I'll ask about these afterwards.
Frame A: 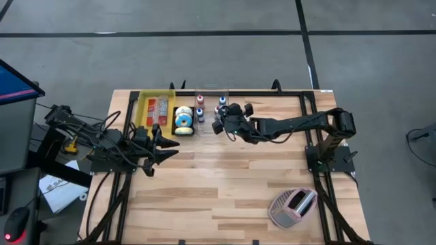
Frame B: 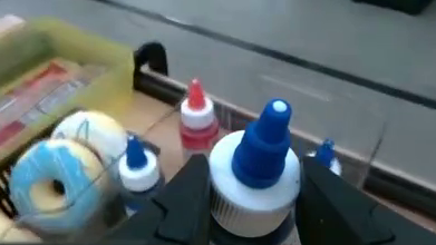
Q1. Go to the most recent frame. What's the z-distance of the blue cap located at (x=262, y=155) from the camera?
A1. 0.092 m

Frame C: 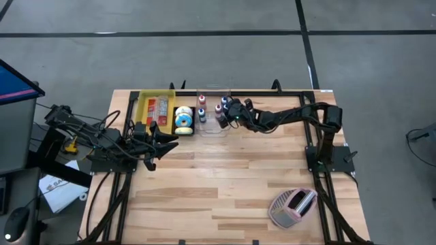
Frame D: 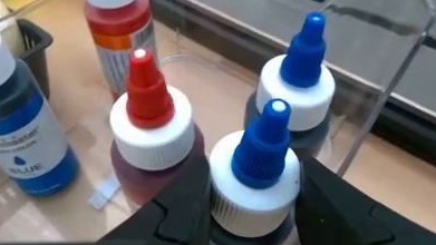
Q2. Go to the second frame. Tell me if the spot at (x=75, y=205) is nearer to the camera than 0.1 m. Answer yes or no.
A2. No

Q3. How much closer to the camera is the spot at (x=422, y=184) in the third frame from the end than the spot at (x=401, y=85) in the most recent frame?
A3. 1.025 m

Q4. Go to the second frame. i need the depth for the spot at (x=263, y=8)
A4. 2.425 m

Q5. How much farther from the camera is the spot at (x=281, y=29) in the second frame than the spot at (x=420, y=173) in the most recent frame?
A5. 1.989 m

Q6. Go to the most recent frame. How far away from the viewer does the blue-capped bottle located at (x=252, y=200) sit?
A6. 0.094 m

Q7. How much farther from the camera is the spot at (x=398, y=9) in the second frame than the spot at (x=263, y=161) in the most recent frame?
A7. 2.249 m

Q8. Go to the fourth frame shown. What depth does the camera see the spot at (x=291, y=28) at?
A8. 0.250 m

